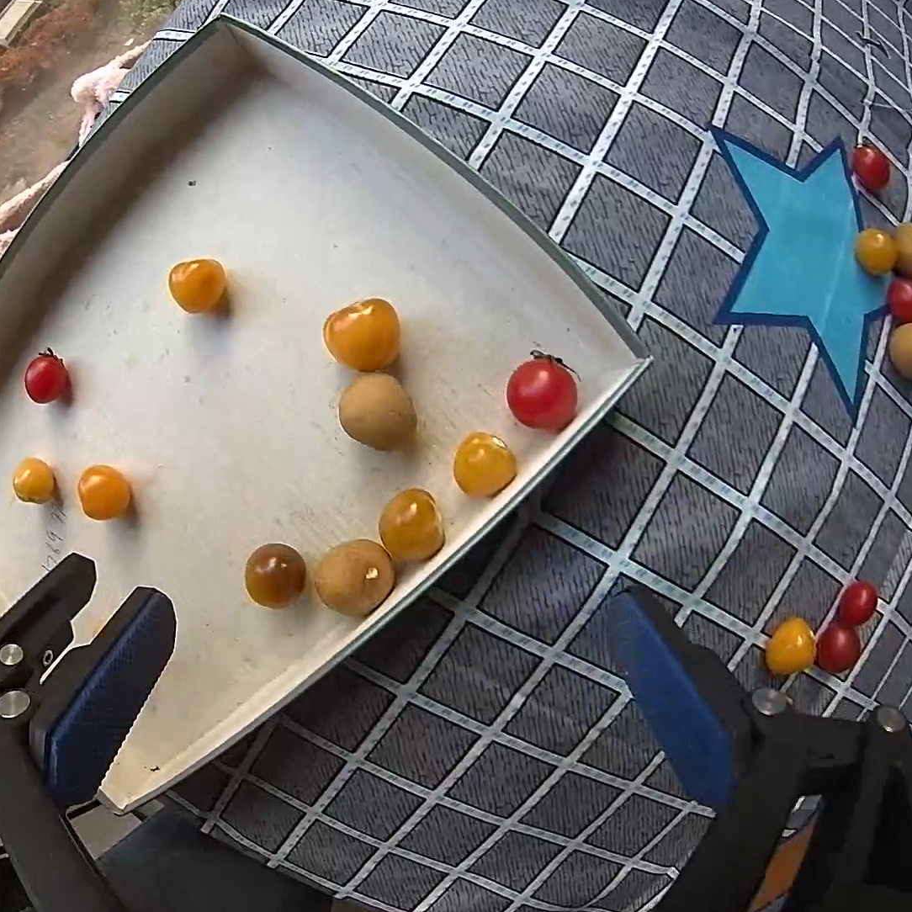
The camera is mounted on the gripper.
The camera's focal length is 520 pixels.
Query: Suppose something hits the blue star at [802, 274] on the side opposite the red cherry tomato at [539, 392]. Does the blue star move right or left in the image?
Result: left
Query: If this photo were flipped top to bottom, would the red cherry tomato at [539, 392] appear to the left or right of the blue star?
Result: left
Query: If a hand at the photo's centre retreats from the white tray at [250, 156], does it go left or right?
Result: right
